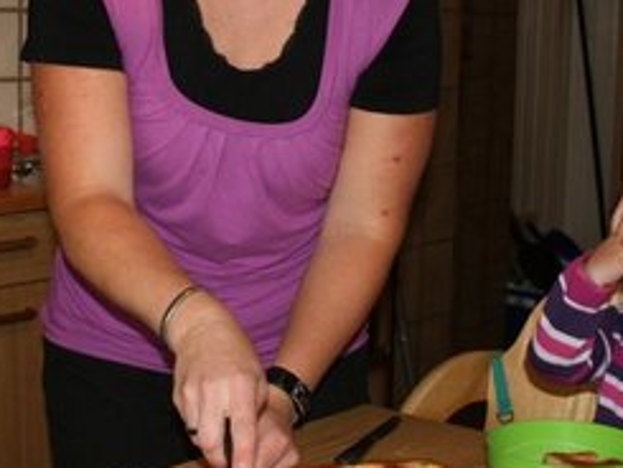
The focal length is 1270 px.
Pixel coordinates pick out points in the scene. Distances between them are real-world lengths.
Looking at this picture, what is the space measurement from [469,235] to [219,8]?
3.93 meters

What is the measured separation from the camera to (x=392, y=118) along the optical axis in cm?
139

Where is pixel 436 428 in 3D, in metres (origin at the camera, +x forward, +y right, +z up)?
(1.41, 0.14, -0.21)

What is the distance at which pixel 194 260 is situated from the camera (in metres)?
1.44

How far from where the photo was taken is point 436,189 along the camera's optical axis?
4.49m

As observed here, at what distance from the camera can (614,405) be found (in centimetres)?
157

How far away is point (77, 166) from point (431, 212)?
326cm

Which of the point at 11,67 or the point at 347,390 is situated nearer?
the point at 347,390

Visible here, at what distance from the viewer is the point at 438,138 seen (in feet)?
14.7

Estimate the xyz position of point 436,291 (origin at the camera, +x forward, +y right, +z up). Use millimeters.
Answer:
(4547, 440, -201)

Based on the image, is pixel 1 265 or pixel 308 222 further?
pixel 1 265

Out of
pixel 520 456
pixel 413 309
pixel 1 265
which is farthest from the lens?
pixel 413 309

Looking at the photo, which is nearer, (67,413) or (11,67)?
(67,413)

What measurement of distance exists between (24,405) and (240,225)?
1.54m

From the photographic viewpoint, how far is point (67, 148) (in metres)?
1.28

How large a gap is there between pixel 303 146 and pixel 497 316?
416 centimetres

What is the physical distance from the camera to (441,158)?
4.50 m

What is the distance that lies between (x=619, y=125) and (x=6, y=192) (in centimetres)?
389

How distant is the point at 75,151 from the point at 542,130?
486cm

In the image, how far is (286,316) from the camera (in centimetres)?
149

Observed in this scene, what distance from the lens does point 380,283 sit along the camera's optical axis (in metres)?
1.37

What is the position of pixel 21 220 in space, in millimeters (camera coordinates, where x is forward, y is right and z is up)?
(2747, -635, 30)

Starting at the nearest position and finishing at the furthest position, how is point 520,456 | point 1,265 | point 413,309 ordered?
point 520,456 → point 1,265 → point 413,309
